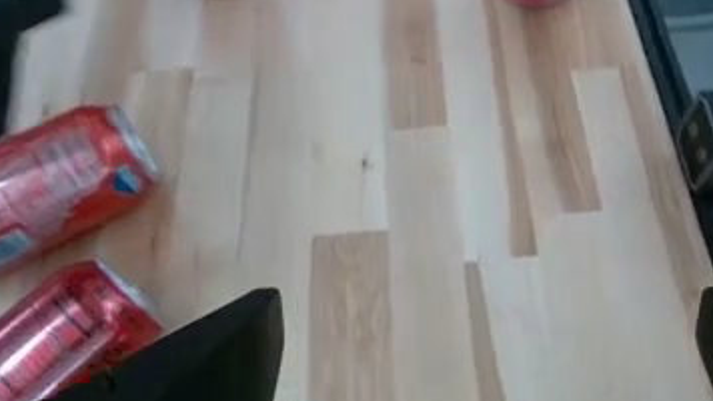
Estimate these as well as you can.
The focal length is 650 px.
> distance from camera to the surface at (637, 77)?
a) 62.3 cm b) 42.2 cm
b) 42.2 cm
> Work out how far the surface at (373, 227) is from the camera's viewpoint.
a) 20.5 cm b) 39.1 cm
b) 39.1 cm
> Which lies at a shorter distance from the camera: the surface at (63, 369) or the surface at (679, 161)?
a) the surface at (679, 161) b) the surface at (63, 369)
b) the surface at (63, 369)
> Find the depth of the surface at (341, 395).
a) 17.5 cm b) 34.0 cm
b) 34.0 cm
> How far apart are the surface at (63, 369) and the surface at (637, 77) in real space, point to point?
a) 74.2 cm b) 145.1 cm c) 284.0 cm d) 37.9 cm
d) 37.9 cm
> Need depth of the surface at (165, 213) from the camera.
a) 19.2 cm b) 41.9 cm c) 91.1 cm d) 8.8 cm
b) 41.9 cm
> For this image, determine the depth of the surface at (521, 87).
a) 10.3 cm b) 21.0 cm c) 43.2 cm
c) 43.2 cm
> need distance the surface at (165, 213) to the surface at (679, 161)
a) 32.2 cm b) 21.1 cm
a) 32.2 cm
